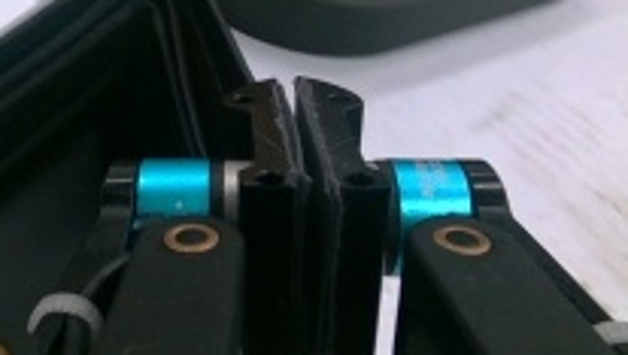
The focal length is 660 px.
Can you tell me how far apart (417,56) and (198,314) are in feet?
0.943

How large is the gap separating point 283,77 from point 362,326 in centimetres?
21.2

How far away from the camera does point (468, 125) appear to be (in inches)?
12.15

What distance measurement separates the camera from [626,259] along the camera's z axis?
28.1 centimetres

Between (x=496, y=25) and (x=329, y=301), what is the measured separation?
320 millimetres

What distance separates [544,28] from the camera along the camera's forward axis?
39.2 centimetres

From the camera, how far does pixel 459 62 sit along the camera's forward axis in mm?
341

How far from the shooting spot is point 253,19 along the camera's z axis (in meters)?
0.295

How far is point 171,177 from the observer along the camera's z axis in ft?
0.289

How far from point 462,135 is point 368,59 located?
5.7 centimetres

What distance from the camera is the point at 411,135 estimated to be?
0.292 m

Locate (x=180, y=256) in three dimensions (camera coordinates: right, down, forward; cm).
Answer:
(-1.4, 0.8, 7.0)

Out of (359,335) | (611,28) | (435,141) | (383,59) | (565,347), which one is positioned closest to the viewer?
(565,347)

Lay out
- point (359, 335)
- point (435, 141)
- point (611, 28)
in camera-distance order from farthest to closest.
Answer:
point (611, 28) > point (435, 141) > point (359, 335)

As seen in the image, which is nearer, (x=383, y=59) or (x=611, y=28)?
(x=383, y=59)

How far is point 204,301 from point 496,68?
0.310 meters

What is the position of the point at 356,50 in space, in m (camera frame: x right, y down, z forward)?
(0.019, -0.060, 0.312)

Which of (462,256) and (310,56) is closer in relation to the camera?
(462,256)

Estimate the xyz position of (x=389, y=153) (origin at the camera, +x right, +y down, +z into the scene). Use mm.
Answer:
(31, -11, 280)

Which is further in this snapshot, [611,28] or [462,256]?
[611,28]

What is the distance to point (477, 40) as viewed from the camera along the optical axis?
0.360 meters

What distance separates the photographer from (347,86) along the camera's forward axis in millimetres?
301
